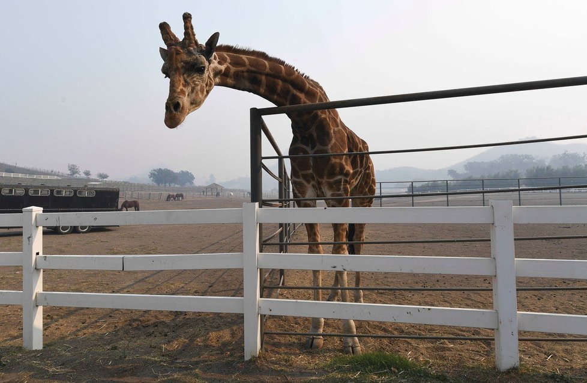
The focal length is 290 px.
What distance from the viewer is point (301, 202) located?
10.6ft

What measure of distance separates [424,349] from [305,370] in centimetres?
120

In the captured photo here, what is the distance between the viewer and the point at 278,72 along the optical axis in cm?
293

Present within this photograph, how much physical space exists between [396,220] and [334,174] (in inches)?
35.8

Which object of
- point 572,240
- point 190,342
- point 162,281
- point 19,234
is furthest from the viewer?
point 19,234

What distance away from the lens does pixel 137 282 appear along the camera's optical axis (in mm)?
5230

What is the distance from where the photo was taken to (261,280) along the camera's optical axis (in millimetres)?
2590

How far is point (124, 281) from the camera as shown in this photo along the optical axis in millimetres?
5277

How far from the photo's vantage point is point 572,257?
6555 mm

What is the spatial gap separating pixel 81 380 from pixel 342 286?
2234 millimetres

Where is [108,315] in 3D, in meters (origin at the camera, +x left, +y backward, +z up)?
(2.39, -3.72, -1.60)

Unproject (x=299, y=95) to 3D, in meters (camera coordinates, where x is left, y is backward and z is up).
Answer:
(-0.07, -3.05, 1.02)

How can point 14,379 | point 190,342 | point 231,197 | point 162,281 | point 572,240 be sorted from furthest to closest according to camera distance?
point 231,197
point 572,240
point 162,281
point 190,342
point 14,379

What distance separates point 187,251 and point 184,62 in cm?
713

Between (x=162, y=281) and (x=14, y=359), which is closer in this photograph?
(x=14, y=359)

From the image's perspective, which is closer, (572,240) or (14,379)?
(14,379)

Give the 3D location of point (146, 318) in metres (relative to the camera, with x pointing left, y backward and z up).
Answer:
(1.84, -3.61, -1.59)

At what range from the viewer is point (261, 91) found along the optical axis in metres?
2.85

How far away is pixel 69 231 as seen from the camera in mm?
13547

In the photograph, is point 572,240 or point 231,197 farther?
point 231,197

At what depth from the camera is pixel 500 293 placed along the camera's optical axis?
199 centimetres

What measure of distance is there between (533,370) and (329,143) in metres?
2.39

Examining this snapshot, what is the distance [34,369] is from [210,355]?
139cm
